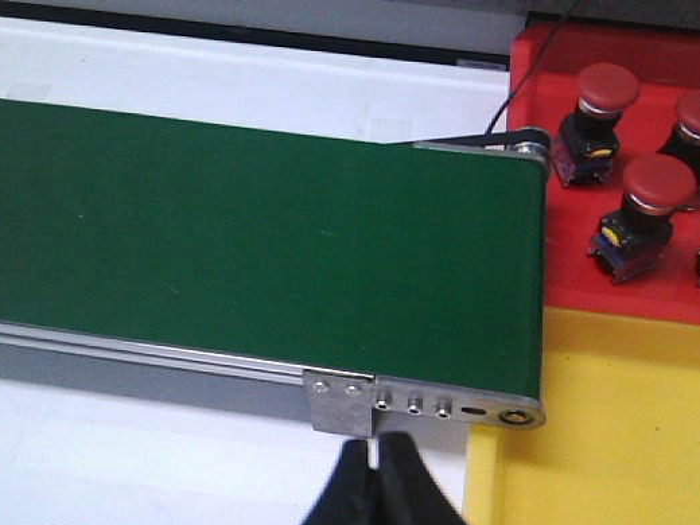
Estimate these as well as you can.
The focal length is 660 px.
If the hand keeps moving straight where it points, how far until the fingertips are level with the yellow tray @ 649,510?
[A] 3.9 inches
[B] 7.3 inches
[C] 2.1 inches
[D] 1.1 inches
B
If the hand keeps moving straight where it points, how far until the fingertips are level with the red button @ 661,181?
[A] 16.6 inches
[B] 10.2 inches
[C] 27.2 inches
B
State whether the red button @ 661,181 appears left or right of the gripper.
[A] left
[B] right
B
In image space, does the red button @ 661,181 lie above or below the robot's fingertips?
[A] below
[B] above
B
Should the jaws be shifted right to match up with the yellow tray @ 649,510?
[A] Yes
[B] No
A
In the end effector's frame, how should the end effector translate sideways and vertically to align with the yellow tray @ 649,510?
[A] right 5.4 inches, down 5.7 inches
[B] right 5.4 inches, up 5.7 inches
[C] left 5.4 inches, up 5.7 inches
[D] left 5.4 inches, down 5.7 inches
A
